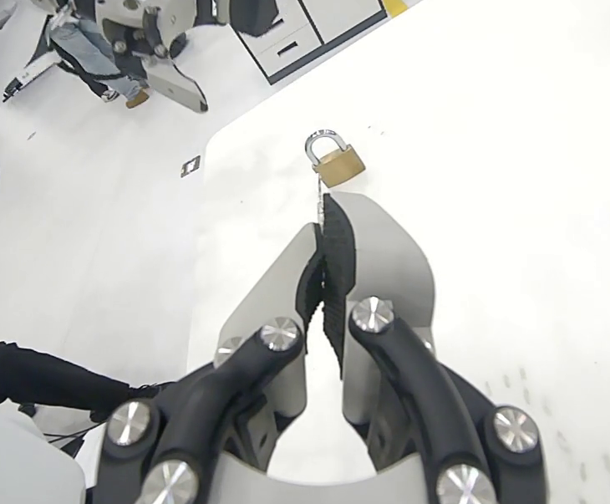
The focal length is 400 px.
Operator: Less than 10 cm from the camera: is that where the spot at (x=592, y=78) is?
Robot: no
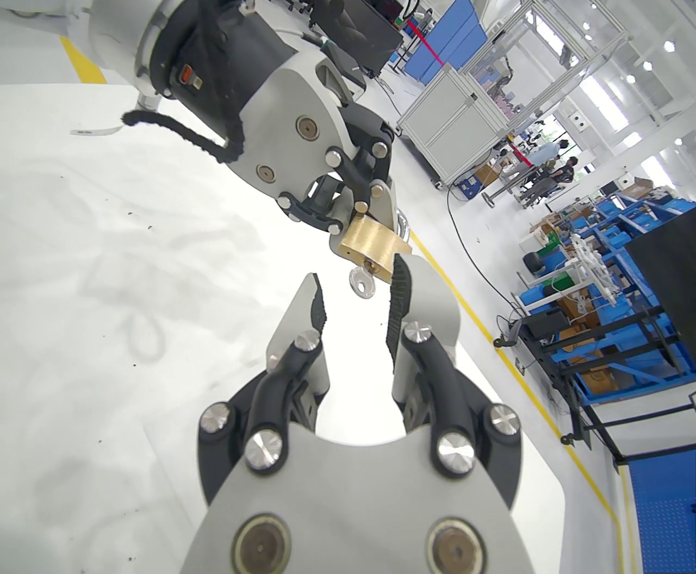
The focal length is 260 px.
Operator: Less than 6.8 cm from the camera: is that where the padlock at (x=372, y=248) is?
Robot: no
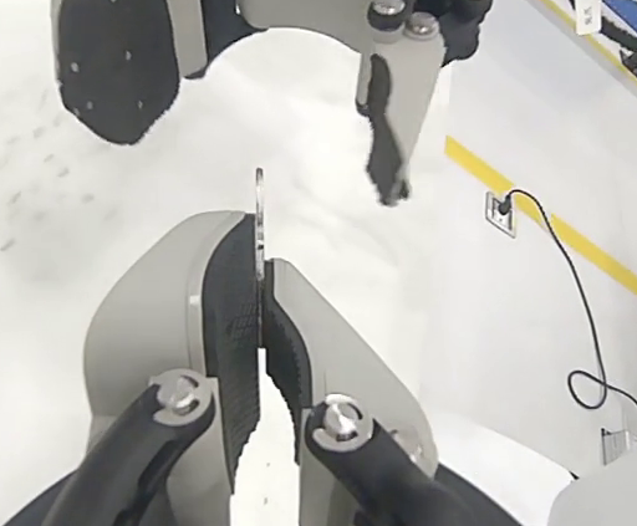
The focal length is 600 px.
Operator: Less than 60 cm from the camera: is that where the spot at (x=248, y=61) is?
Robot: yes
